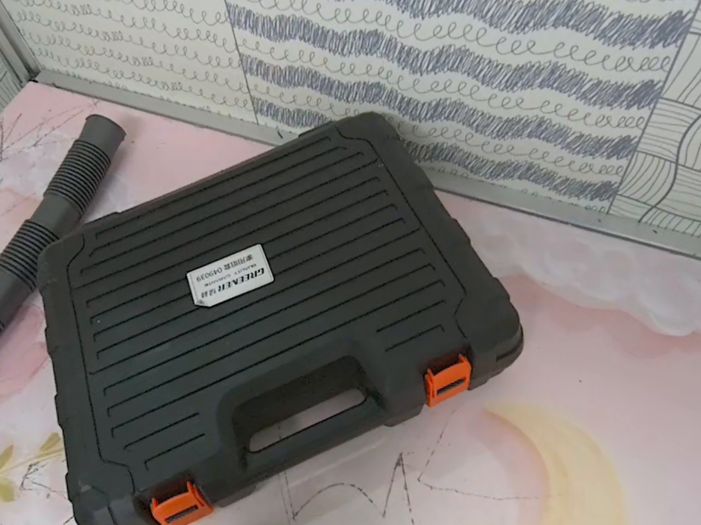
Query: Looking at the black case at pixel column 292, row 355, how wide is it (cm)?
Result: 36.1 centimeters
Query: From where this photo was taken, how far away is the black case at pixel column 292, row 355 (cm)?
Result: 44.7 centimeters
